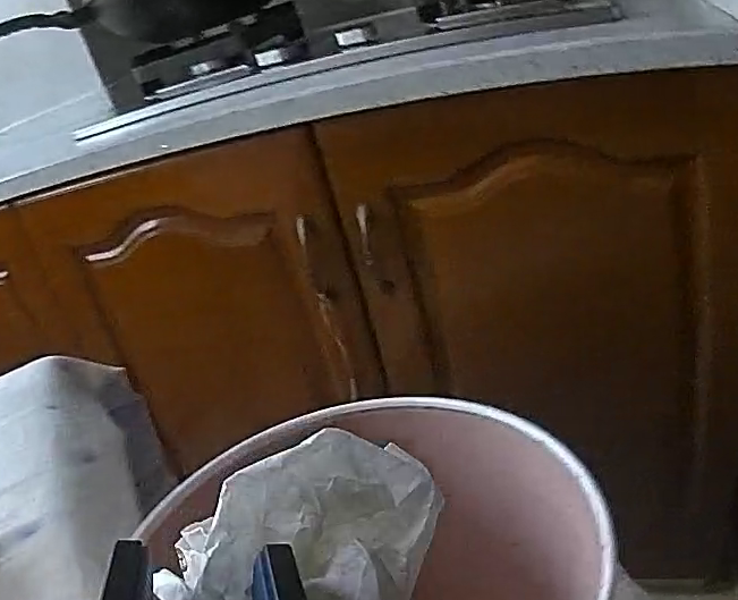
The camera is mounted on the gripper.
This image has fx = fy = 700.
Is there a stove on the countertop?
Yes, part of a stove is visible on the countertop.
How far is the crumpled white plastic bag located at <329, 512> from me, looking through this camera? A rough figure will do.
The camera is 0.13 meters from the crumpled white plastic bag located at <329, 512>.
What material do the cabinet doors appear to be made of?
The cabinet doors appear to be made of wood.
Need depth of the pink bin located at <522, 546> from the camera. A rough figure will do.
Approximately 0.32 meters.
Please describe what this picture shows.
The picture shows a kitchen with brown cabinets beneath a grey countertop and a stove, while in the foreground the dark tips of a gripper are near a crumpled white item at a round pink container with a white rim.
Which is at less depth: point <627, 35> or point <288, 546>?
Point <288, 546> is the nearer one.
